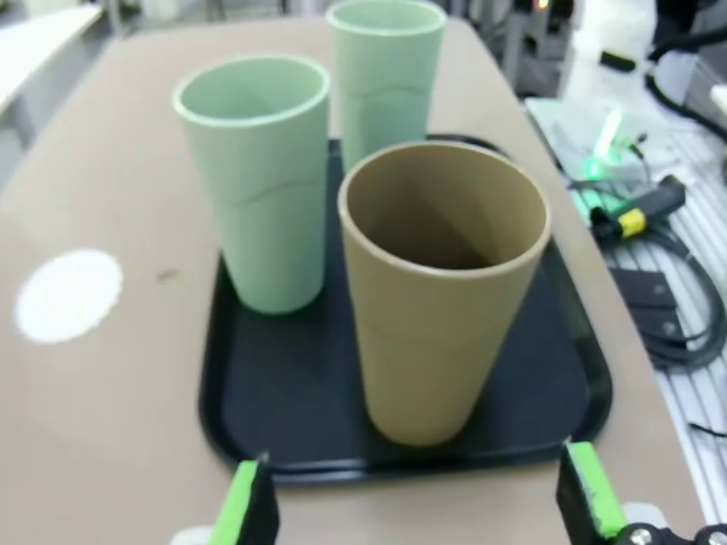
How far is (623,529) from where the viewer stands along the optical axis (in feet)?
0.288

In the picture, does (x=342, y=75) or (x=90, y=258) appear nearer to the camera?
(x=342, y=75)

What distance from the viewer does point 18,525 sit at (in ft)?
0.825

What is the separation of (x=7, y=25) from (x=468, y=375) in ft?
15.950

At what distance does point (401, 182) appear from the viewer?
0.786ft

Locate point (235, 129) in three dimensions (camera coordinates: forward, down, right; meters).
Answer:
(0.245, -0.070, -0.062)

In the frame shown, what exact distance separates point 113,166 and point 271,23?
16.44 inches

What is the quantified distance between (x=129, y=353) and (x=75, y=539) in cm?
13.8

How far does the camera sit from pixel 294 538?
26.2 cm

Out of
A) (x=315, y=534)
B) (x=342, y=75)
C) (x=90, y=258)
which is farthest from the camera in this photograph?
(x=90, y=258)

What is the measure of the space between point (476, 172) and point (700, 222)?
2.065 feet

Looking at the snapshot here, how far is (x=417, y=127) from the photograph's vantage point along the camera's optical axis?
39.9cm

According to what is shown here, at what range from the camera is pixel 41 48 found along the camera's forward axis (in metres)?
0.814

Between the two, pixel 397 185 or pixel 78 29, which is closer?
pixel 397 185

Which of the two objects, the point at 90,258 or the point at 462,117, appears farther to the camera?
the point at 462,117

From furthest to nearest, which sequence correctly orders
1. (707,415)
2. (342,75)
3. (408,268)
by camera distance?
(707,415)
(342,75)
(408,268)

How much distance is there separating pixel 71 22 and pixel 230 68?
919mm

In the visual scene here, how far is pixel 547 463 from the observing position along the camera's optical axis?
29.2 centimetres

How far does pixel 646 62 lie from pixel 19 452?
0.864 metres

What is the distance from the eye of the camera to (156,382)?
0.330 meters

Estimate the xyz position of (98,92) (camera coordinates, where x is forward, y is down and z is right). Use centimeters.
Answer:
(63.3, -24.8, -36.3)

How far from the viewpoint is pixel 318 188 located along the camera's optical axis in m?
0.308

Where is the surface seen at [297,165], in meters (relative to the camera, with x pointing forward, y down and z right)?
(0.278, -0.058, -0.035)
